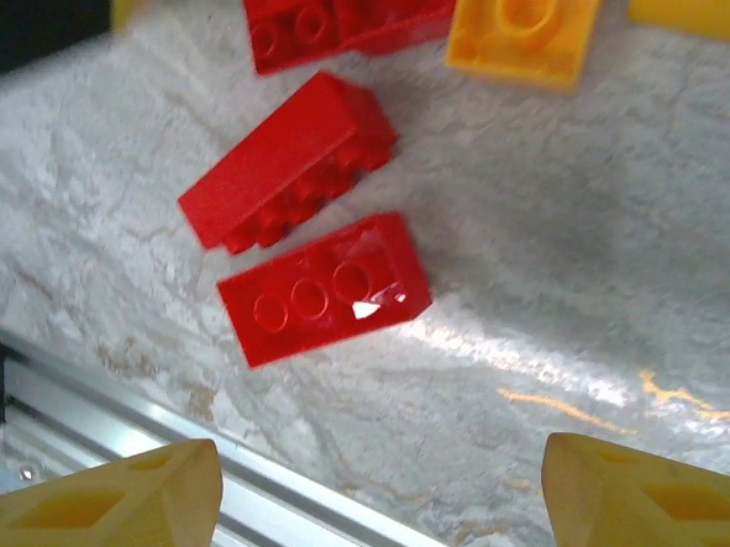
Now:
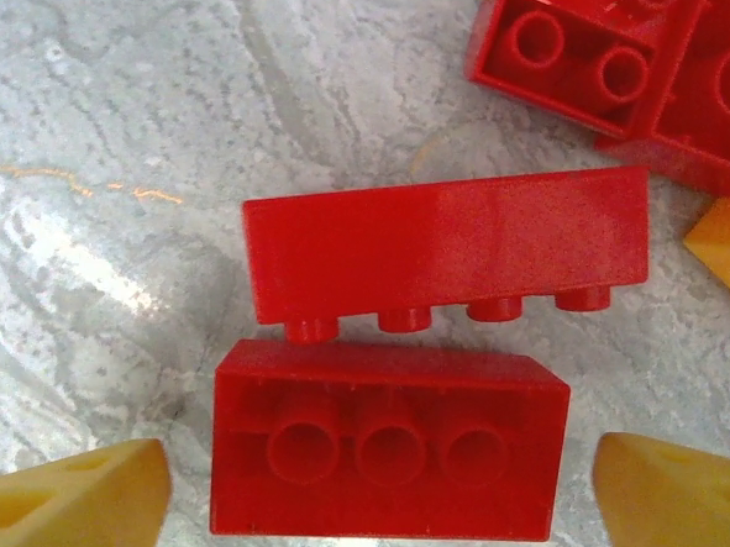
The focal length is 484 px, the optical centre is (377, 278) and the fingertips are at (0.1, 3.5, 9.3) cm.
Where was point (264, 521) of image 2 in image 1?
[269, 354]
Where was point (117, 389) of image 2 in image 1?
[223, 325]
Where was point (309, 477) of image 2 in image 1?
[280, 325]
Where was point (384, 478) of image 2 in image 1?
[310, 311]
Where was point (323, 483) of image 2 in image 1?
[288, 326]
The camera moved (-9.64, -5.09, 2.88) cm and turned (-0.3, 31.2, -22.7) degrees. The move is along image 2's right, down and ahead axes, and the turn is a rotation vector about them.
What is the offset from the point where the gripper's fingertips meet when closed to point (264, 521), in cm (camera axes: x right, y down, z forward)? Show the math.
Same point in image 1: (269, 354)
Lens distortion: small
Corrected for the turn = (269, 354) rotated by (0.3, -31.2, 22.7) degrees = (-111, 248)
Parallax in x = -111 − 264 = -375 px
Pixels from centre = -111 − 377 = -488 px
Depth = (focal length × move right − pixels from centre × move ahead) / parallax = (484 × (-9.64) − (-488) × 2.88) / (-375) = (-4665.76 − (-1405.44)) / (-375) = -3260.32 / (-375) = 8.7 cm
Right of the camera = (x − centre x) × depth / focal length = (264 − 377) × 8.7 / 484 = -2.0 cm
Down from the camera = (y − centre y) × depth / focal length = (521 − 278) × 8.7 / 484 = 4.4 cm
From the fingertips = (right, down, depth) − fingertips = (-2.0, 4.4, 8.7) − (0.1, 3.5, 9.3) = (-2.1, 0.9, -0.6) cm
Would closing now pinch that exact spot? maybe
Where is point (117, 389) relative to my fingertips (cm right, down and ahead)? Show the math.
Same point in image 1: (223, 325)
Lens distortion: small
Corrected for the turn = (223, 325) rotated by (0.3, -31.2, 22.7) degrees = (-178, 183)
Parallax in x = -178 − 117 = -295 px
Pixels from centre = -178 − 377 = -555 px
Depth = (focal length × move right − pixels from centre × move ahead) / parallax = (484 × (-9.64) − (-555) × 2.88) / (-295) = (-4665.76 − (-1598.4)) / (-295) = -3067.36 / (-295) = 10.4 cm
Right of the camera = (x − centre x) × depth / focal length = (117 − 377) × 10.4 / 484 = -5.6 cm
Down from the camera = (y − centre y) × depth / focal length = (389 − 278) × 10.4 / 484 = 2.4 cm
From the fingertips = (right, down, depth) − fingertips = (-5.6, 2.4, 10.4) − (0.1, 3.5, 9.3) = (-5.7, -1.1, 1.1) cm
Would closing now pinch that exact spot? no
